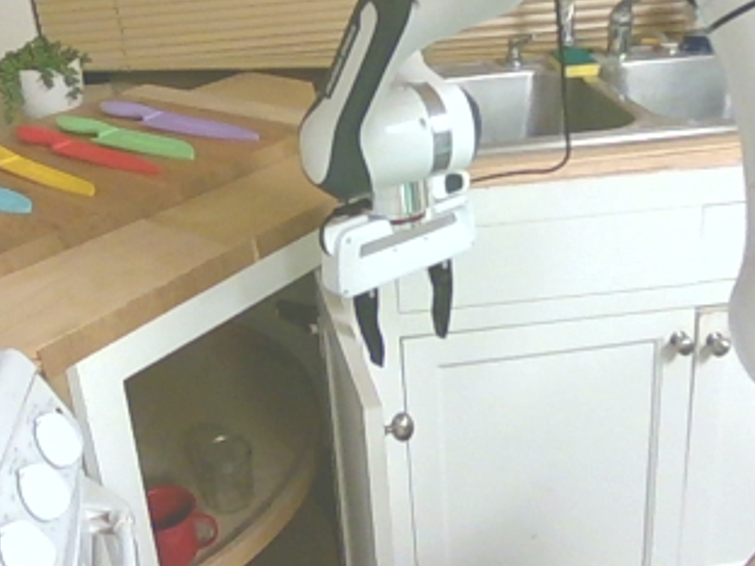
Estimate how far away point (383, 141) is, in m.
0.892
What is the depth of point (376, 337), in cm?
107.2
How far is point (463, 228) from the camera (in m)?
1.110
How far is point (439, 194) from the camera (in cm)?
105.5
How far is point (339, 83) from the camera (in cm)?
85.5
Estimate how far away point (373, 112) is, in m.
0.853
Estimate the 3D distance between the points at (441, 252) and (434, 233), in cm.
2.7
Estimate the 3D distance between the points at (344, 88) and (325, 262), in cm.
24.5
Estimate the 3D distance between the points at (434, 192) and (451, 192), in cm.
3.2
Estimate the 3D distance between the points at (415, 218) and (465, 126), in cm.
15.7
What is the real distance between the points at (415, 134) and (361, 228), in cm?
15.8
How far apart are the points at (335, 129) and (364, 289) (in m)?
0.240
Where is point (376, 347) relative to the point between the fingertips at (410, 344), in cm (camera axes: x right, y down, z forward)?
-4.0, -0.2, -3.4
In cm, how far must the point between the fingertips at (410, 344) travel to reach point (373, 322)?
7.5
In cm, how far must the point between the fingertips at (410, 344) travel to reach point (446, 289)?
7.8
